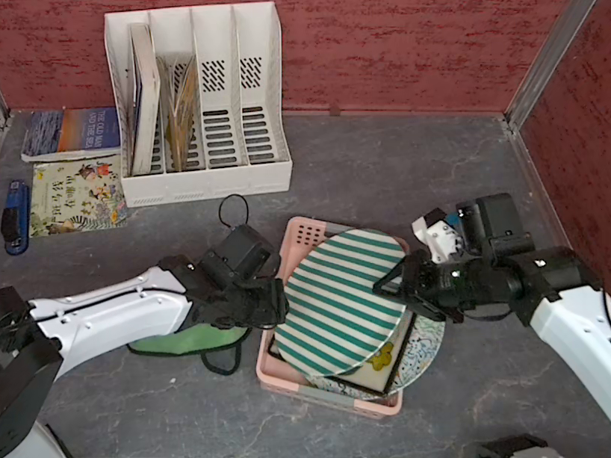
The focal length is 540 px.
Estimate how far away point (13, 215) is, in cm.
101.1
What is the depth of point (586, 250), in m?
1.024
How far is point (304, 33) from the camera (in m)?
1.106
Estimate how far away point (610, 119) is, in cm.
97.4
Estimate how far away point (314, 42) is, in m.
1.125
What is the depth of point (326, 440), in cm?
80.6
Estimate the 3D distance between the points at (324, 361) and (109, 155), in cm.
60.2
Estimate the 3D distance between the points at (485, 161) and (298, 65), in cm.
45.4
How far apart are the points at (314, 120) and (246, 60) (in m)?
0.214
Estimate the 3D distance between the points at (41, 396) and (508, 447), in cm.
56.7
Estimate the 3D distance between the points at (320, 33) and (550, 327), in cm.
73.6
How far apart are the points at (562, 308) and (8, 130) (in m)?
1.107
